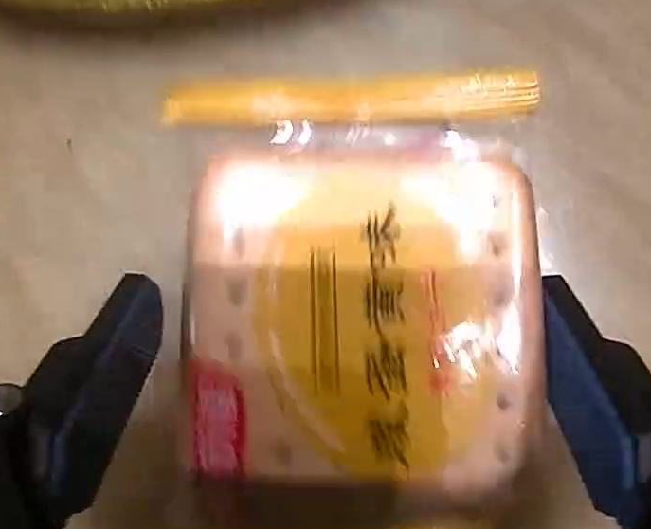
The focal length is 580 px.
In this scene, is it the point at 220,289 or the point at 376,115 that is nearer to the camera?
the point at 220,289

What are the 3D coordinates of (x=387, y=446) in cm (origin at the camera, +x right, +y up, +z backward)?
(1.0, -3.1, -9.4)

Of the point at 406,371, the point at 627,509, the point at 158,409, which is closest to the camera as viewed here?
the point at 627,509

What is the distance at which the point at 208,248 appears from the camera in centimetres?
9.9

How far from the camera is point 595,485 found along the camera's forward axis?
8.1 cm

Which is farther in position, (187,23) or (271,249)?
(187,23)

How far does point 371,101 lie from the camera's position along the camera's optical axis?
157 mm

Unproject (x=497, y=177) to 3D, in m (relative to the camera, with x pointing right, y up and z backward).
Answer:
(0.032, 0.015, -0.104)

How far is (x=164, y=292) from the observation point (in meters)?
0.15

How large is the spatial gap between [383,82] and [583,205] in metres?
0.07

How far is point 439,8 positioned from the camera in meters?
0.16

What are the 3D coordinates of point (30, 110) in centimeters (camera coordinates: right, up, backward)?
(-9.3, 4.4, -16.2)

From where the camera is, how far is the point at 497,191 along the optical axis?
0.338 feet

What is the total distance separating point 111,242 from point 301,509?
9.3cm

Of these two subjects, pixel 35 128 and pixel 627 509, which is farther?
pixel 35 128

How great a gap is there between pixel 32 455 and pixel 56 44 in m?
0.14

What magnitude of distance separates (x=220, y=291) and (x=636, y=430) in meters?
0.07

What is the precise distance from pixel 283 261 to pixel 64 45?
0.12 m

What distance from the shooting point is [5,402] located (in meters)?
0.08

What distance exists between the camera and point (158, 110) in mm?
160

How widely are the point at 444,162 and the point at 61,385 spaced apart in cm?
7.7

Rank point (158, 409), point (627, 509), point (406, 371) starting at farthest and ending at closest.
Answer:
point (158, 409) → point (406, 371) → point (627, 509)

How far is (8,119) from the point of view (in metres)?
0.16
